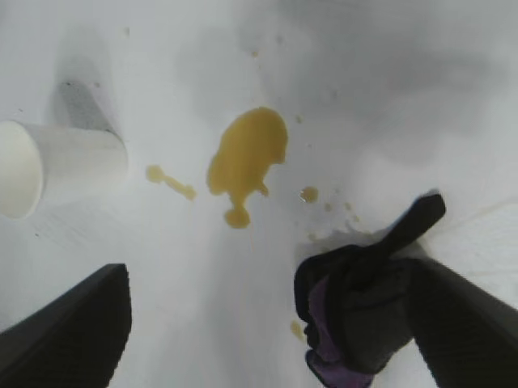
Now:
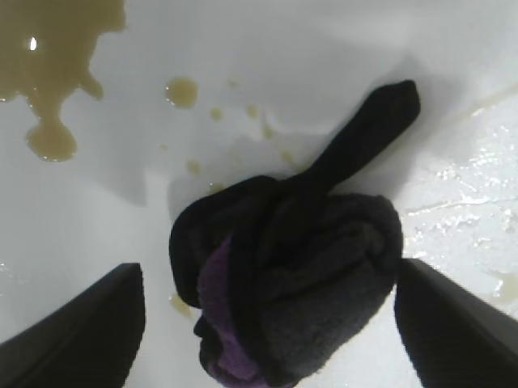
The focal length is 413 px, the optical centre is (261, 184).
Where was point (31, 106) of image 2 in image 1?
[230, 198]
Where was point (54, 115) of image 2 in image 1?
[241, 203]
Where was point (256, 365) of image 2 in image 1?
[338, 349]
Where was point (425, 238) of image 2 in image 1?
hidden
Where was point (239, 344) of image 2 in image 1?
[328, 332]
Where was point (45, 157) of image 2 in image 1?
[232, 226]
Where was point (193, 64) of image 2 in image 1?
[317, 180]
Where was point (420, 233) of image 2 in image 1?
hidden
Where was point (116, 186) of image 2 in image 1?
[267, 245]
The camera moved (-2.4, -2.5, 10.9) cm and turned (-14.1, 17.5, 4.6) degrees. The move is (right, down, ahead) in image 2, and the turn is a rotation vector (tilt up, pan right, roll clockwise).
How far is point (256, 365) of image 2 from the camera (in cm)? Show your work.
Match in image 1: (338, 349)
Lens distortion: small
Corrected for the turn = (338, 349) rotated by (14.1, -17.5, -4.6) degrees = (218, 237)
Shift in y = 237 − 365 = -128 px
Pixels from centre = 237 − 184 = 53 px
Depth = (focal length × move down − pixels from centre × move ahead) ÷ shift = (413 × (-2.5) − 53 × 10.9) ÷ (-128) = (-1032.5 − 577.7) ÷ (-128) = -1610.2 ÷ (-128) = 12.6 cm
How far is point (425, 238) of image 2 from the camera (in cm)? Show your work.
Match in image 1: hidden, so can't triangulate
Depth by eye ≈ 15.1 cm
